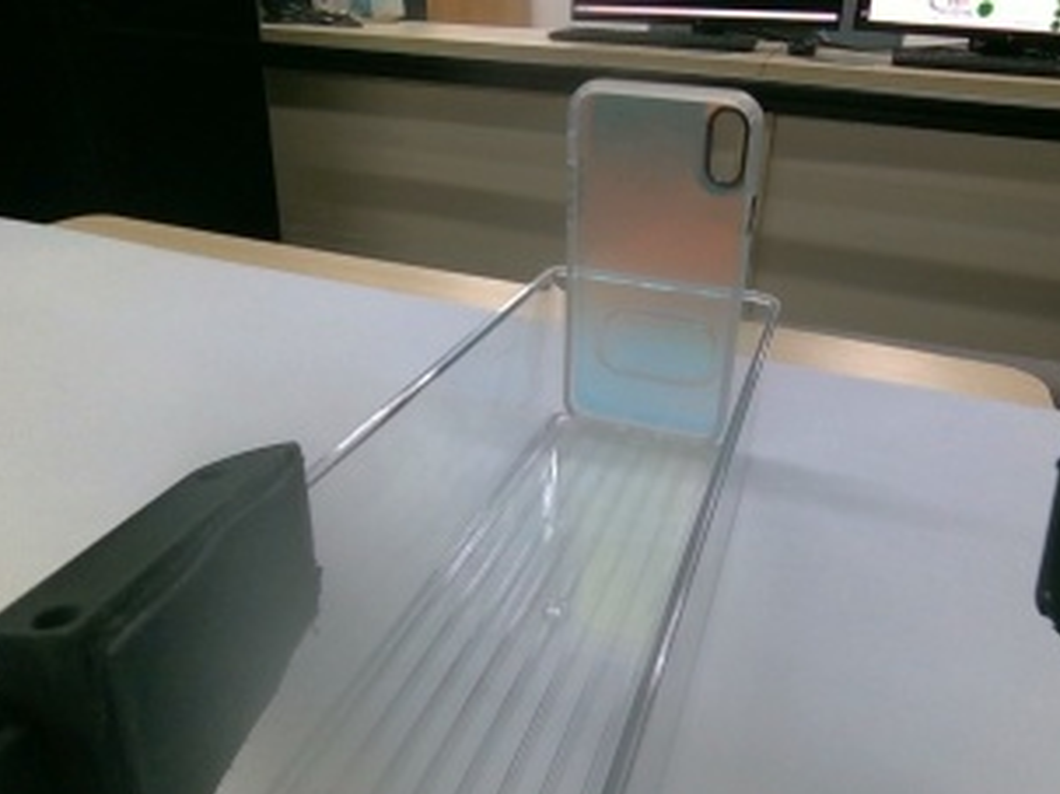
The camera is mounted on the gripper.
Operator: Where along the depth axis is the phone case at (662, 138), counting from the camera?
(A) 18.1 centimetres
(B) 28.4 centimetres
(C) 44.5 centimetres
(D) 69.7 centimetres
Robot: (B)
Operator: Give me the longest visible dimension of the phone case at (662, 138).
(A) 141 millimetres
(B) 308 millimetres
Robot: (A)
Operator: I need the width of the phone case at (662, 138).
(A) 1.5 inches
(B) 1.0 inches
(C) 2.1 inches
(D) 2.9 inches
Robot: (D)
